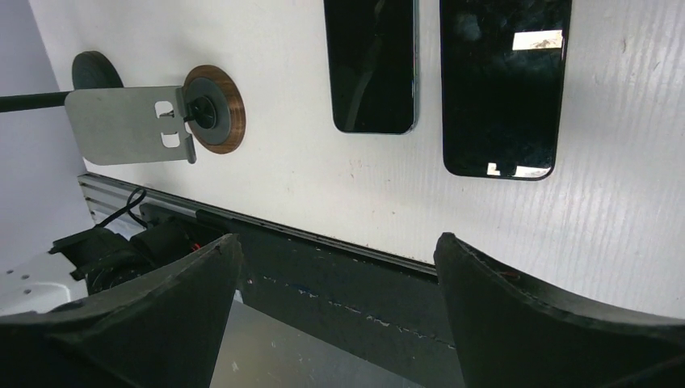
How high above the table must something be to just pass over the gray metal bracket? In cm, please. around 12.0 centimeters
